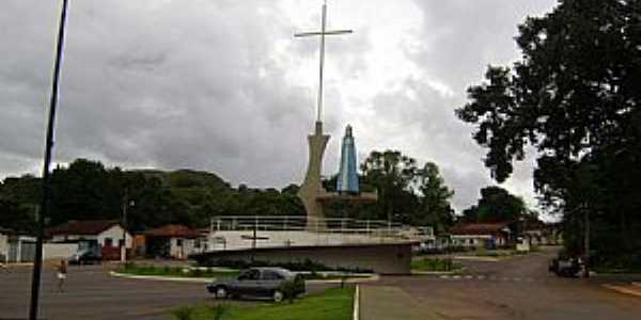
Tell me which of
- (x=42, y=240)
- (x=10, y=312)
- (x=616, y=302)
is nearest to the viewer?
(x=42, y=240)

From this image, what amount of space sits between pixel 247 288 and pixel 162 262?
140ft

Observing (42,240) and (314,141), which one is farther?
(314,141)

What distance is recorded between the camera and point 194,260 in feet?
197

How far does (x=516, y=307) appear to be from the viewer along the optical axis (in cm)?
2783

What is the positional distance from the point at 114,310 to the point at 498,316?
11.3 m

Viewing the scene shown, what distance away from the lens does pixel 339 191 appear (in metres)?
54.9

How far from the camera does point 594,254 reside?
2928 inches

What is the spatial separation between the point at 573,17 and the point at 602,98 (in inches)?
243

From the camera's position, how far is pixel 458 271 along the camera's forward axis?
2418 inches

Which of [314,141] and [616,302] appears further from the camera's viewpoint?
[314,141]

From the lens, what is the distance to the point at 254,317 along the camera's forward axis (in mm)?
20906

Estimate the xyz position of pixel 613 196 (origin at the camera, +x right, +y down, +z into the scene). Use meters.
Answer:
(19.51, 2.45, 55.22)

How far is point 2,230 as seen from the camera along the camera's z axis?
73375 millimetres

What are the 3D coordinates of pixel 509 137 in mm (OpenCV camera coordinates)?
(11409, -1390, 50219)

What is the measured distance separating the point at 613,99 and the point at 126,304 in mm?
33181

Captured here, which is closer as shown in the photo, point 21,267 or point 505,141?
point 505,141

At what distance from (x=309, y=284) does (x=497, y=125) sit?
1717 cm

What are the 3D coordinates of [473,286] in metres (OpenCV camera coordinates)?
(7.58, 6.26, 41.03)

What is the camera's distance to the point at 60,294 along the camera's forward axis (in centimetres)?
3212

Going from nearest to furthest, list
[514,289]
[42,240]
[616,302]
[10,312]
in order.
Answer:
[42,240], [10,312], [616,302], [514,289]

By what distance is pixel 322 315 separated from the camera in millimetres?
20000

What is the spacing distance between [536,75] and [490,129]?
15.0 ft
